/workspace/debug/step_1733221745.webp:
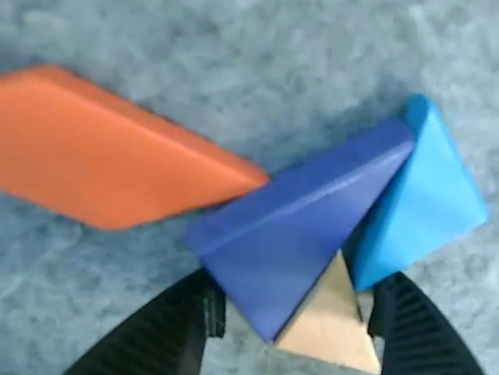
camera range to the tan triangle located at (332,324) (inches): 4.5
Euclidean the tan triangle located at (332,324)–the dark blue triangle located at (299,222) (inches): 1.5
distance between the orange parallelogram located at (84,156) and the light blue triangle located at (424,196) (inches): 2.7
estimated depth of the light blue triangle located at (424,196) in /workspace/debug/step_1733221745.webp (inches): 3.8
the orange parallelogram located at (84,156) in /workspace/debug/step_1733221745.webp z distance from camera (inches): 3.5
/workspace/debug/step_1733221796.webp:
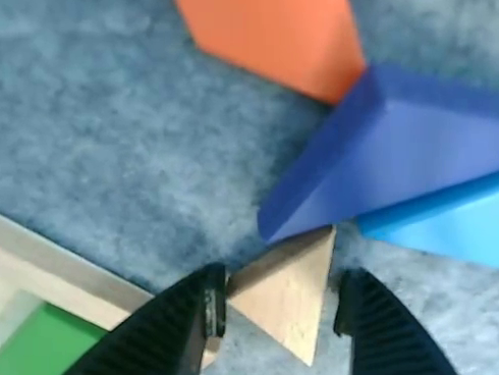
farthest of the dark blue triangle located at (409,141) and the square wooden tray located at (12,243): square wooden tray
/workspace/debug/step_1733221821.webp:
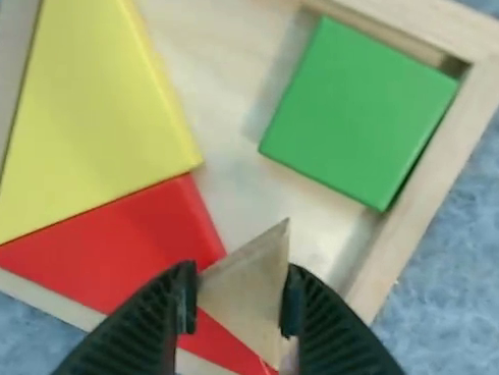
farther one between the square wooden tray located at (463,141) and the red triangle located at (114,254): red triangle
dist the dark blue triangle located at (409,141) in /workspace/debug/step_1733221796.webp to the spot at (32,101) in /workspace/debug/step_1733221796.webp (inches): 2.9
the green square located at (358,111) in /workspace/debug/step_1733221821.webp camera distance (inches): 4.2
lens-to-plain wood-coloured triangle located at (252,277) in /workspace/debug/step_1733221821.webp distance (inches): 4.4
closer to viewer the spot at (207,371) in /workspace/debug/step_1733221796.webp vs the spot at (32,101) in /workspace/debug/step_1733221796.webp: spot at (32,101) in /workspace/debug/step_1733221796.webp
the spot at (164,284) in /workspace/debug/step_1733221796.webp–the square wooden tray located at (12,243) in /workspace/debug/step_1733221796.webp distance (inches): 1.5
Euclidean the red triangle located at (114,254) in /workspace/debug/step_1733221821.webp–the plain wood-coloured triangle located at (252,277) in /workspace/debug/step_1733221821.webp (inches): 1.7
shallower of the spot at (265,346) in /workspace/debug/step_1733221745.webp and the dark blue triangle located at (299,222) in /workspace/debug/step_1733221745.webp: dark blue triangle located at (299,222) in /workspace/debug/step_1733221745.webp
